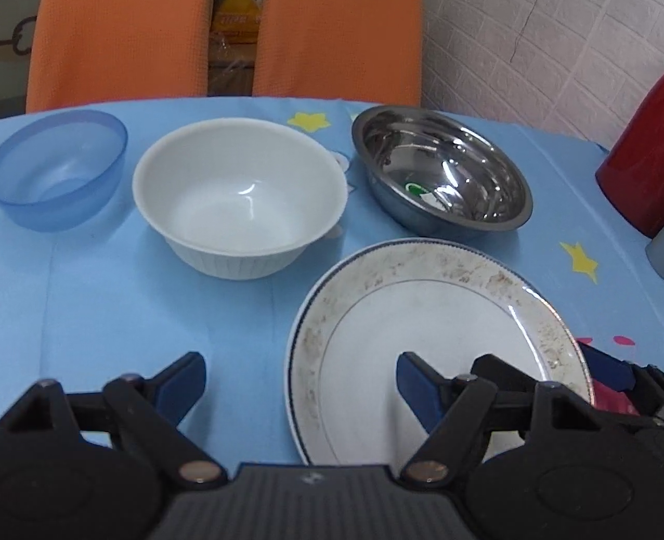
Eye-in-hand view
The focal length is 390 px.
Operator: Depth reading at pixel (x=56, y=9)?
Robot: About 45.8 cm
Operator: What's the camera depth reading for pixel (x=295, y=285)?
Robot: About 22.1 cm
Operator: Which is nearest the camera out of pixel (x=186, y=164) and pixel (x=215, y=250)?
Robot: Pixel (x=215, y=250)
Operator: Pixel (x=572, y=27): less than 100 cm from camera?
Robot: Yes
